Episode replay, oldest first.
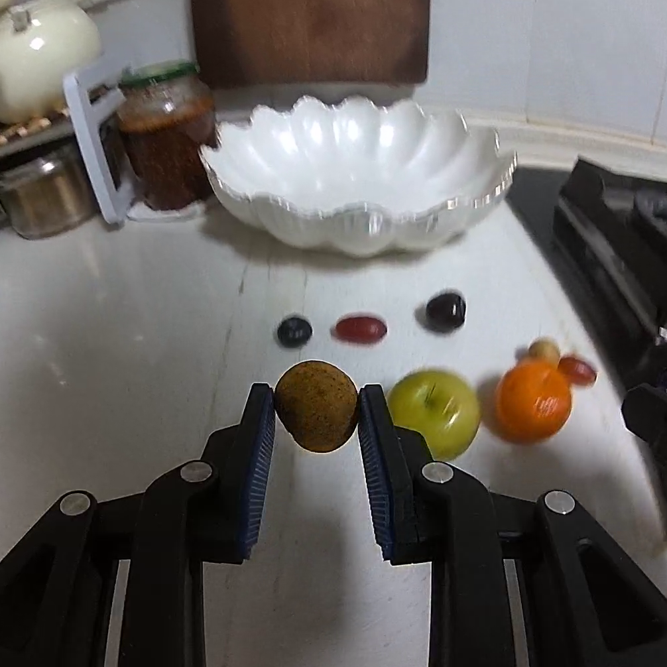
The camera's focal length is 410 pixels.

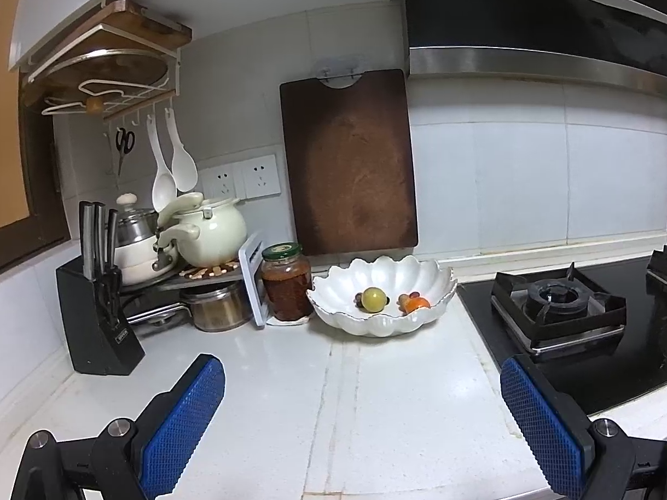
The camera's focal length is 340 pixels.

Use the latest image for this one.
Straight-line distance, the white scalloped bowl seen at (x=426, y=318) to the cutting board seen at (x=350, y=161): 0.362 meters.
